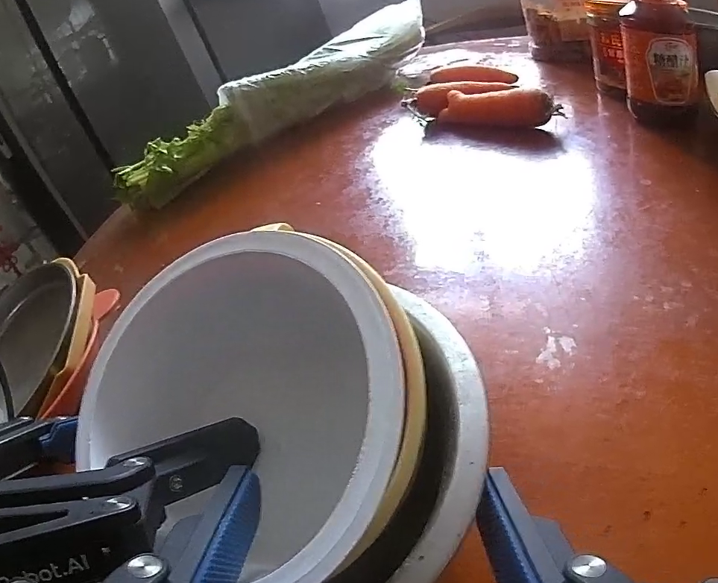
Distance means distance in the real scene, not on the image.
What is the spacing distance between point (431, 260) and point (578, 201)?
0.096 metres

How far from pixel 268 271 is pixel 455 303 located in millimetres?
105

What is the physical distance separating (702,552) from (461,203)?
22.8 cm

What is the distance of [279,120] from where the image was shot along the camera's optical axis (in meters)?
0.483

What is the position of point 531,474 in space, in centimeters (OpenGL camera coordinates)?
(5.8, -6.0, -13.7)

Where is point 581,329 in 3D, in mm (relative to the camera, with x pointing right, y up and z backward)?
(93, -14, -176)

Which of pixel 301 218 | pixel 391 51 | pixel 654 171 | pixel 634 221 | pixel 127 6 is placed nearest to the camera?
pixel 634 221

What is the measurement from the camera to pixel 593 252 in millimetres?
208

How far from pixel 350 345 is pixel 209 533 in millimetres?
65

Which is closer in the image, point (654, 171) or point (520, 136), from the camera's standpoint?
point (654, 171)

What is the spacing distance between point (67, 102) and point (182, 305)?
1341mm

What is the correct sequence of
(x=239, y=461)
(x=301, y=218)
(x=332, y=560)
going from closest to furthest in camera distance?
(x=332, y=560) < (x=239, y=461) < (x=301, y=218)

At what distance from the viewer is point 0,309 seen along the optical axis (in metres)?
0.288

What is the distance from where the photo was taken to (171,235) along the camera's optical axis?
39.4 centimetres

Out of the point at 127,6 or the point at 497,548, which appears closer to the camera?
the point at 497,548

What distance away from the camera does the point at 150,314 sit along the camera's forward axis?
14.3 cm

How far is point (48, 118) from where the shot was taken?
117.9cm

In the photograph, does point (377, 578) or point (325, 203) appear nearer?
point (377, 578)

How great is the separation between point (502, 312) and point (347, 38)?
1.524ft

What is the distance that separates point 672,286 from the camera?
0.175 m

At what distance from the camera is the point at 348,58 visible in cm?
48.1

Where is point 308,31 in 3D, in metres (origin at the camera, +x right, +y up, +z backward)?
(-0.156, 0.796, -1.236)

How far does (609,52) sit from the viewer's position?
0.326m
